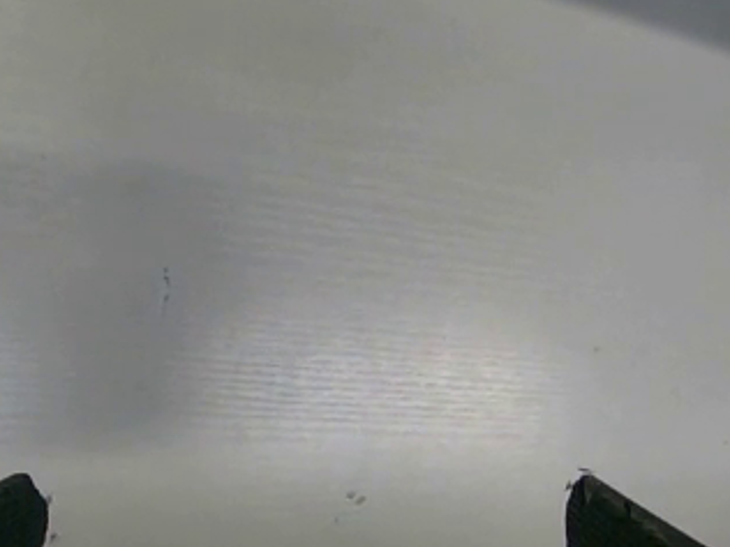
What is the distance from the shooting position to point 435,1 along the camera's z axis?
11.98 inches

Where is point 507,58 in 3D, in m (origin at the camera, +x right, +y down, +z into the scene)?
(0.048, -0.072, 0.322)

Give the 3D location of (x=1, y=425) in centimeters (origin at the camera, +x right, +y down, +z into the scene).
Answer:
(-11.6, 4.8, 28.1)

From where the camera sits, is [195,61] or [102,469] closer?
[195,61]

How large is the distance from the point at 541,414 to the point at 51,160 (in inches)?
8.68

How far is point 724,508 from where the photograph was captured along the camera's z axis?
1.488 ft

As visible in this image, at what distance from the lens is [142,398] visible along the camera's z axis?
0.299m

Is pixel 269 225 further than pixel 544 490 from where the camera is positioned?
No

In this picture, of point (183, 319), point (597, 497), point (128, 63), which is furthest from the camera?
point (183, 319)

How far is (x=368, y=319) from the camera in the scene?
32.9 cm

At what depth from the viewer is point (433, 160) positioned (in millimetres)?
321

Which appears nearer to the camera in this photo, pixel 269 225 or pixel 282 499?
pixel 269 225

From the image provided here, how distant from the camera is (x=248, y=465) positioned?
32.5 cm

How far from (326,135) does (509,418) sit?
0.145 m

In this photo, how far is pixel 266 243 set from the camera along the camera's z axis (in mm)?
303

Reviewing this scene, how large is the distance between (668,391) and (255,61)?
241 millimetres

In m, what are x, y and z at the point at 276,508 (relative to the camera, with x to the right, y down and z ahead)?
(-0.034, 0.089, 0.336)

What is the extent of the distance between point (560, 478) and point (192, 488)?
16.8cm

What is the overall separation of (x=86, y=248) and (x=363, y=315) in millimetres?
101

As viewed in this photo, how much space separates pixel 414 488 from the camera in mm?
362

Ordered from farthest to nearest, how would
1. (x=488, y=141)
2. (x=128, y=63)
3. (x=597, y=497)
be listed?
(x=488, y=141), (x=128, y=63), (x=597, y=497)

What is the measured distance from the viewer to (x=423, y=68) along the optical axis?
31.0cm

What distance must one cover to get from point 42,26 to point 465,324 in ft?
0.589
